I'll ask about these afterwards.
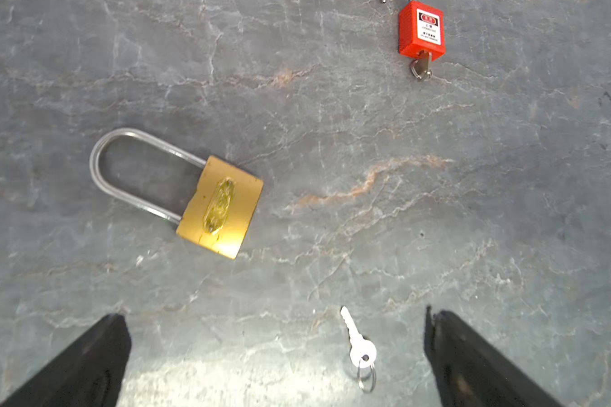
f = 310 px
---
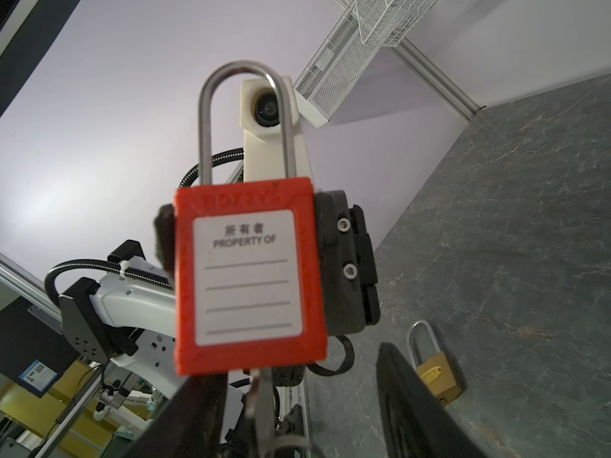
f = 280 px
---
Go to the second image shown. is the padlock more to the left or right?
Right.
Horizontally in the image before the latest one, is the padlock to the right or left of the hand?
Left.
